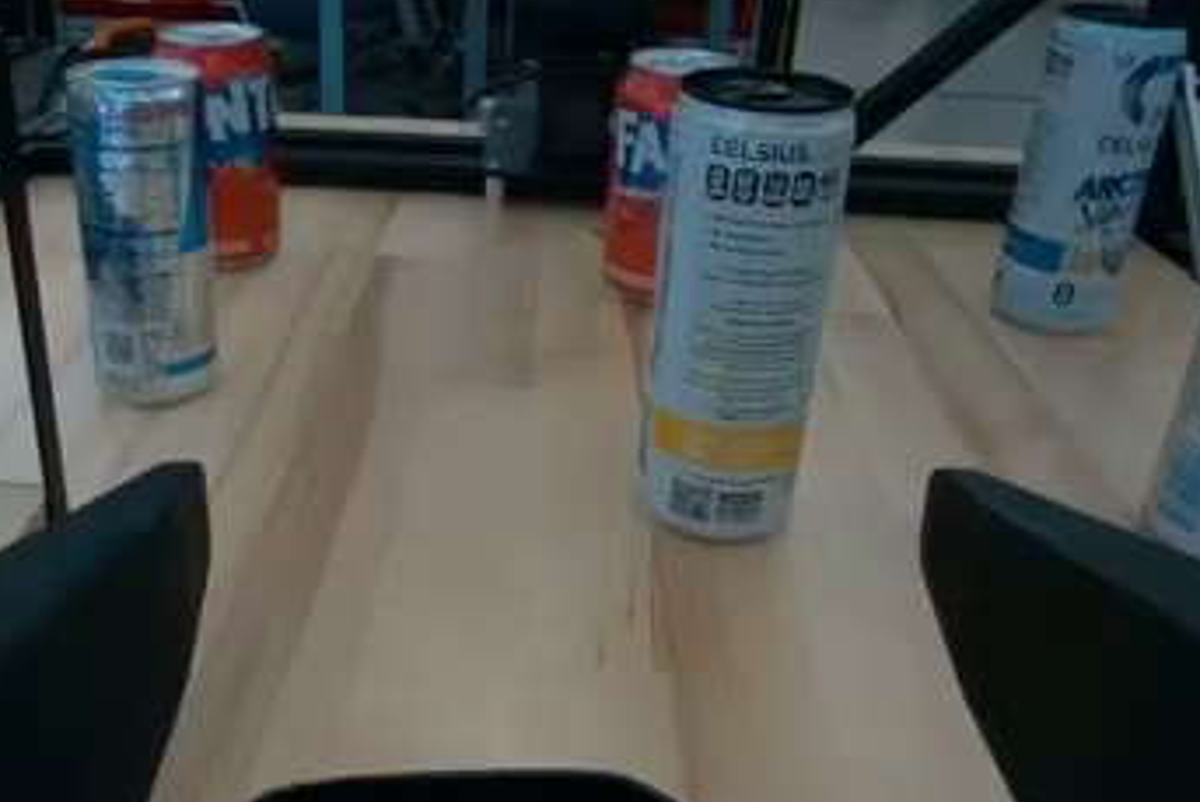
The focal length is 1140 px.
Width-wise, the blue-tab can at [131, 96] comes in at 49 mm.
The camera is separated from the blue-tab can at [131, 96] by 438 mm.
By my estimate, the white can at [1110, 57] is 521 mm from the camera.
The real-world length of the blue-tab can at [131, 96] comes to approximately 141 mm.
